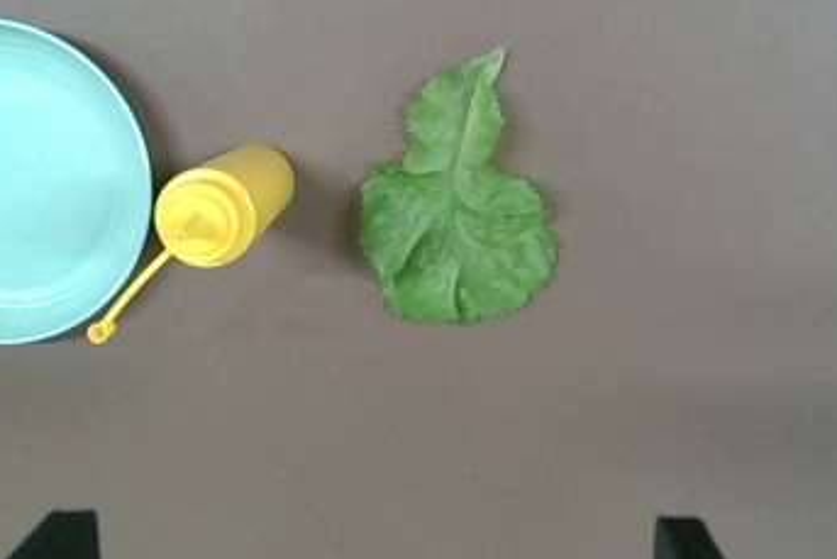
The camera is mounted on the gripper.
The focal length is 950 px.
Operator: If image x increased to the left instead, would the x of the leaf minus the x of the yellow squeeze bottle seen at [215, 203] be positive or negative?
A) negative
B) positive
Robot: A
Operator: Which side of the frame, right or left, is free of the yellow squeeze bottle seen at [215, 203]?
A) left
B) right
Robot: B
